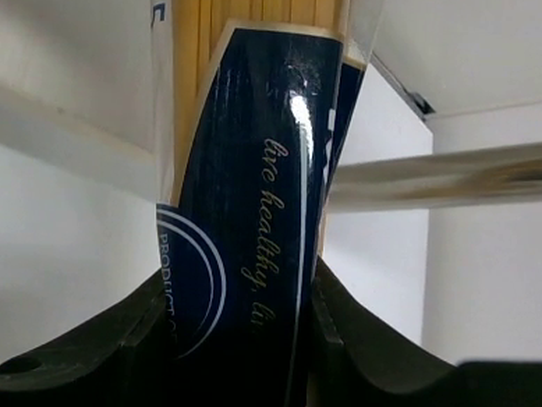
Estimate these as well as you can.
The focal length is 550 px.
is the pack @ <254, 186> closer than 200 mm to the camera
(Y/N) Y
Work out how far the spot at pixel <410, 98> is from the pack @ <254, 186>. Around 557 mm
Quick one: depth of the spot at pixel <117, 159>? Around 276 mm
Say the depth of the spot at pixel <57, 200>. Around 248 mm
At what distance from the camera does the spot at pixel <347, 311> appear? Around 100 mm
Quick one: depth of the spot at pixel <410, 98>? Around 617 mm
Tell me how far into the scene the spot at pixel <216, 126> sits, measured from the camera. Around 95 mm
